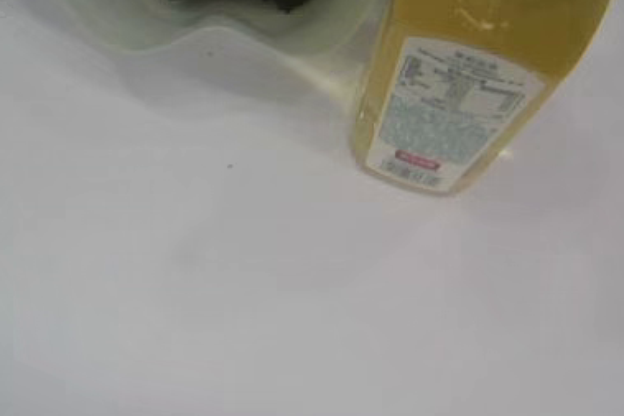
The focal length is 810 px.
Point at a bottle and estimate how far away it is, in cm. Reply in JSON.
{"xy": [491, 20], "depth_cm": 21.9}
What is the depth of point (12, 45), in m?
0.340
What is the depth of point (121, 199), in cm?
33.6
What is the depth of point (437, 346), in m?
0.341
